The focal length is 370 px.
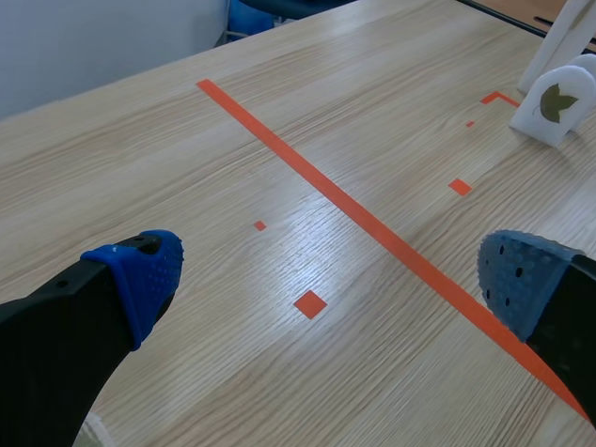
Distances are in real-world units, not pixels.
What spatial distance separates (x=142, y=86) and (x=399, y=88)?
33.4 cm

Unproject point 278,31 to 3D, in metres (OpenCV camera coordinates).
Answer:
(-0.030, -0.300, 0.579)

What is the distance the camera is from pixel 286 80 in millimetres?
497

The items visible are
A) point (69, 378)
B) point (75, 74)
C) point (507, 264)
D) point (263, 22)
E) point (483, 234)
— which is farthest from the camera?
point (263, 22)

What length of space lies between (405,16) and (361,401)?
631 mm

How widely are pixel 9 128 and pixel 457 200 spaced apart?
48.6 cm

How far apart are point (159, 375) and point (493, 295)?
23.5 centimetres

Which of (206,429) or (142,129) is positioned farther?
(142,129)

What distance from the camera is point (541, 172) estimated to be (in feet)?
1.359

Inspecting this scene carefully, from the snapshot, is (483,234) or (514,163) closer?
(483,234)

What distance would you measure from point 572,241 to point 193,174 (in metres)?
0.383

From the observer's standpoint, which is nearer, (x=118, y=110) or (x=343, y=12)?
(x=118, y=110)

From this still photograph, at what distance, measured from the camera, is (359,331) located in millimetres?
286

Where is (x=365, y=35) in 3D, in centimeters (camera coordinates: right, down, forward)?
(10.7, -29.9, 58.8)

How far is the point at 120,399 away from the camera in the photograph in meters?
0.248

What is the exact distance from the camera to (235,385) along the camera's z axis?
0.844 feet

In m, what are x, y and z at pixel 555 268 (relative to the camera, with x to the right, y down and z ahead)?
(0.058, 0.010, 0.082)

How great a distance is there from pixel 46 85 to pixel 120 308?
43.39 inches

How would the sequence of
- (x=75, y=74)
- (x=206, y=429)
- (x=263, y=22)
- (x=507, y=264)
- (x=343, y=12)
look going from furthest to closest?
(x=263, y=22)
(x=75, y=74)
(x=343, y=12)
(x=206, y=429)
(x=507, y=264)

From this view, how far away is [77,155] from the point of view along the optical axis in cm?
38.7

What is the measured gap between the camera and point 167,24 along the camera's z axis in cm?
129.8

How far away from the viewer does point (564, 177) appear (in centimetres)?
41.0

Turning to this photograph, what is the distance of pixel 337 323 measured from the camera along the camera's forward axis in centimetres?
29.0
